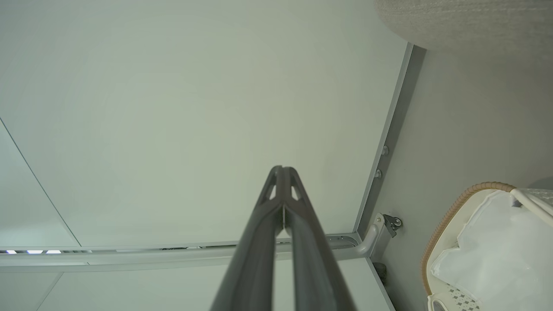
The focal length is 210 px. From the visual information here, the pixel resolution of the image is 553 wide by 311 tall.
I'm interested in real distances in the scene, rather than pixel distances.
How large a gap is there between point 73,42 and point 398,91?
0.881m

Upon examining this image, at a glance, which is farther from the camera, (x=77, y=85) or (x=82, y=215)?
(x=82, y=215)

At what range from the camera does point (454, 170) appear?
0.524m

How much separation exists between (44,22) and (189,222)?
70.0 cm

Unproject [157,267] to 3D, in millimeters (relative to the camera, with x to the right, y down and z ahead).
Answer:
(-430, 410, 755)

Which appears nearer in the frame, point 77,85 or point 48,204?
point 77,85

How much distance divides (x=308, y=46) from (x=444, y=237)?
53.8 centimetres

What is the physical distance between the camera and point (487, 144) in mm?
441

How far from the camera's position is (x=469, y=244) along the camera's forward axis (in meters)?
0.389

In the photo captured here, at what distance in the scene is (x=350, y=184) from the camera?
80.8 cm

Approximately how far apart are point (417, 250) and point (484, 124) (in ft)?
1.399

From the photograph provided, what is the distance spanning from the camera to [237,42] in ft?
1.794

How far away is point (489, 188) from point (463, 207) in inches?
2.68

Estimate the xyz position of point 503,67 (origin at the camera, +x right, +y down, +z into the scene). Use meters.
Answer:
(0.457, -0.176, 0.402)

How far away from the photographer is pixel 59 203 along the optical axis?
691 millimetres

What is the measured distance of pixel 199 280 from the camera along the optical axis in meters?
0.723

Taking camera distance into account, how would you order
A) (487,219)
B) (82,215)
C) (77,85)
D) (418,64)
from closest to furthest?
(487,219), (77,85), (418,64), (82,215)

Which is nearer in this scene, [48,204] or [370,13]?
[370,13]

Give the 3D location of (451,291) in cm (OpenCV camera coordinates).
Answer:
(35.9, 28.1, 41.4)

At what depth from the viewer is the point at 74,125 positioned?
0.576 m

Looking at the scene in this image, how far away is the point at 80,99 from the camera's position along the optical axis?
21.49 inches

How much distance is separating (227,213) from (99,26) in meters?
0.663

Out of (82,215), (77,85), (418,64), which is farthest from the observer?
(82,215)
